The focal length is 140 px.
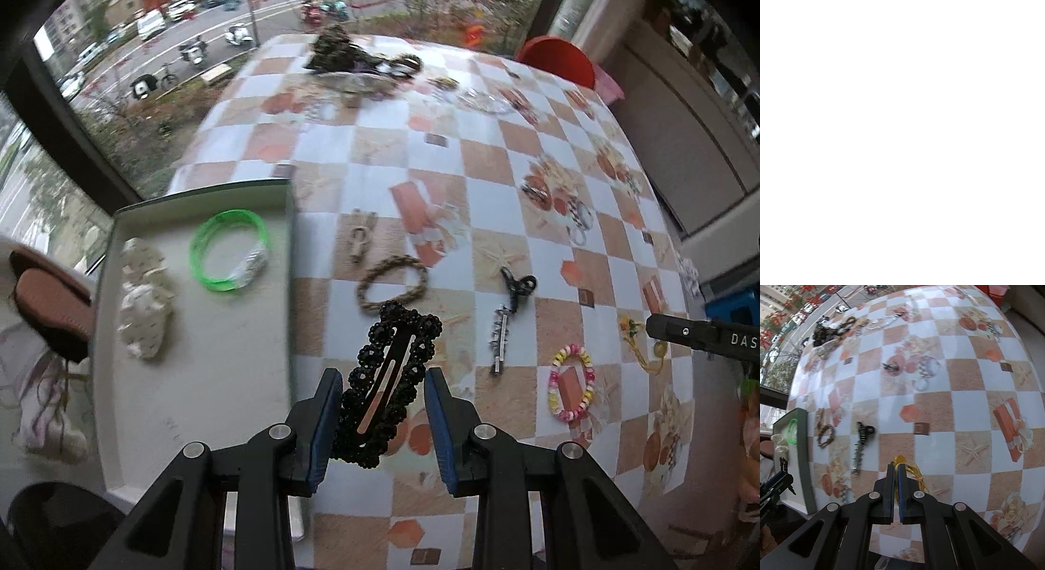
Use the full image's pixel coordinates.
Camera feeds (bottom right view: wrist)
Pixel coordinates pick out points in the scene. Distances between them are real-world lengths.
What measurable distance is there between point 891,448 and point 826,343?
37.5 centimetres

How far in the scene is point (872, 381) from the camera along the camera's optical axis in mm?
257

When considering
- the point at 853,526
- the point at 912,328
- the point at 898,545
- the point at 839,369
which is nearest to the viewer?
the point at 853,526

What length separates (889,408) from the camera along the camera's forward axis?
9.32 inches

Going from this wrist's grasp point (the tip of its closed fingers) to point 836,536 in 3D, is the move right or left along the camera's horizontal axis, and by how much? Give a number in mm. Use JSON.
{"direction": "left", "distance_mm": 27}

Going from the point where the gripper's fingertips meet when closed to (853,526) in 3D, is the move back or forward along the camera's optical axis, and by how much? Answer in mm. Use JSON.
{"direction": "back", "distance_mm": 79}

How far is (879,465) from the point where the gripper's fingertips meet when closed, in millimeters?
108

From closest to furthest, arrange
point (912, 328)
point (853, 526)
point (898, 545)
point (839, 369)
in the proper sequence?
point (853, 526)
point (898, 545)
point (912, 328)
point (839, 369)

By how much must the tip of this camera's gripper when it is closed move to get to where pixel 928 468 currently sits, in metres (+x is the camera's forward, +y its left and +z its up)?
(0.075, -0.047, -0.020)

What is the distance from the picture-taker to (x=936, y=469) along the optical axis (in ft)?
0.65

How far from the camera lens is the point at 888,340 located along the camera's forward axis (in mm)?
266

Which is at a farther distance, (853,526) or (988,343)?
(988,343)

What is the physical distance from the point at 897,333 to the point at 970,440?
0.901ft

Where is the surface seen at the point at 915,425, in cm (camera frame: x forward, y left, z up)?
(21.9, -2.1, 0.2)

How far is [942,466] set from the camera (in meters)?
0.20

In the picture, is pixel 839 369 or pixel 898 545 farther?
pixel 839 369

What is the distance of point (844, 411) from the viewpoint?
26.8cm

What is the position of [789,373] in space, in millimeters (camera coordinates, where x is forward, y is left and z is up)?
(2850, 3495, 1794)

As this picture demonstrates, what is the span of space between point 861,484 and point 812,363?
0.42 metres

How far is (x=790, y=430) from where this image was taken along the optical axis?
1.040 feet

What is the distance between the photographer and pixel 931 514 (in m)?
0.06

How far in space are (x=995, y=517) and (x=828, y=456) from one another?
35.9cm

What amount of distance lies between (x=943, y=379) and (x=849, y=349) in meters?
0.26

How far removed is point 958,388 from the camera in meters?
0.21

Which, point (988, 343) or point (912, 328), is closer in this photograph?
point (988, 343)

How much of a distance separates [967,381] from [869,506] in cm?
22.6

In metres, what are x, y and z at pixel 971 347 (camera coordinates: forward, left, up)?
(0.206, -0.136, 0.158)
